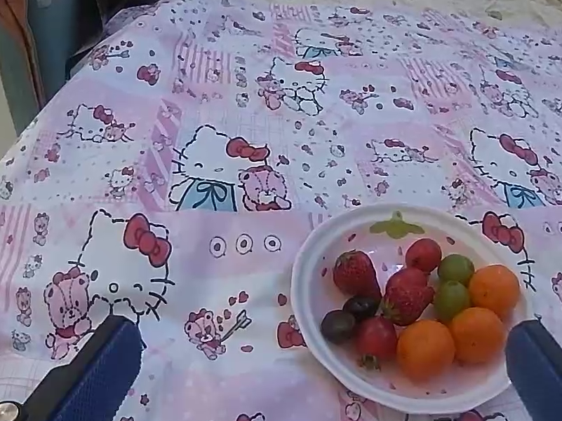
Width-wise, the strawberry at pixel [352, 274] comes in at 3.3 cm.
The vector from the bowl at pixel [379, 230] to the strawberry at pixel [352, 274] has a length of 7.0 cm.
